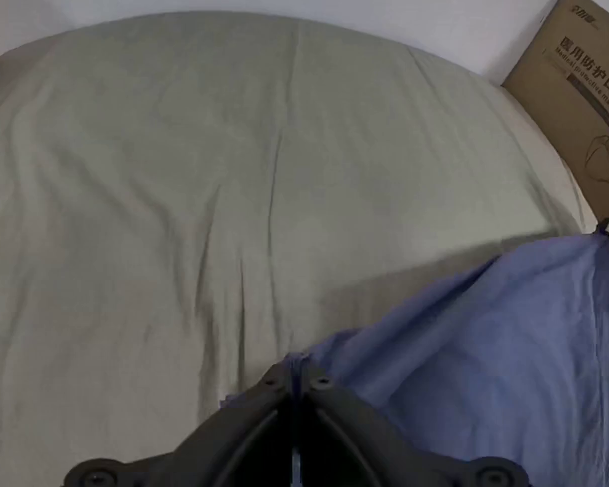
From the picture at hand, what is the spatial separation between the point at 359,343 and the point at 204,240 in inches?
5.26

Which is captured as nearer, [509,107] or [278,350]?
[278,350]

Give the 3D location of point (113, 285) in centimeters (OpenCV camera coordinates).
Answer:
(-13.5, 2.9, 17.1)

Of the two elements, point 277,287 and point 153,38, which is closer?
point 277,287

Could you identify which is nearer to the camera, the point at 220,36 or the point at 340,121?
the point at 340,121

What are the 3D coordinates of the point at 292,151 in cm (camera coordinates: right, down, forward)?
(-1.2, -9.1, 27.2)

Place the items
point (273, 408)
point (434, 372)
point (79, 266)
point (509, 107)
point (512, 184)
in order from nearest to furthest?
point (273, 408) → point (79, 266) → point (434, 372) → point (512, 184) → point (509, 107)

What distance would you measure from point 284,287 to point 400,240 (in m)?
0.118

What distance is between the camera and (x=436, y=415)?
0.174 metres

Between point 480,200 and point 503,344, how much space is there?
18.7 centimetres

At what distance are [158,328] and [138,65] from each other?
36.3 centimetres

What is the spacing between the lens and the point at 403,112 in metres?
0.375

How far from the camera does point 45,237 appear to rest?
0.170 metres

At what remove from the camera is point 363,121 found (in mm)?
333

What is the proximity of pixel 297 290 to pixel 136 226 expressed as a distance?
134 mm

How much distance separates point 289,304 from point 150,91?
0.297 metres

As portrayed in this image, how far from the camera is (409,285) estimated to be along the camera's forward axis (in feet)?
0.754

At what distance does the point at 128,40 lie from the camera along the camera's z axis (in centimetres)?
34.4

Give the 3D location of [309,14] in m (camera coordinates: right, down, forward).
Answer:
(0.017, -0.521, 0.514)

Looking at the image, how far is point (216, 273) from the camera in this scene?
7.68 inches

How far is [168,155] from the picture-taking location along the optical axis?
9.29 inches

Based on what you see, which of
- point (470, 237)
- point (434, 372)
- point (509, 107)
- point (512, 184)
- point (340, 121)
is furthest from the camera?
point (509, 107)

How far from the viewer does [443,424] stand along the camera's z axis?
0.558 ft
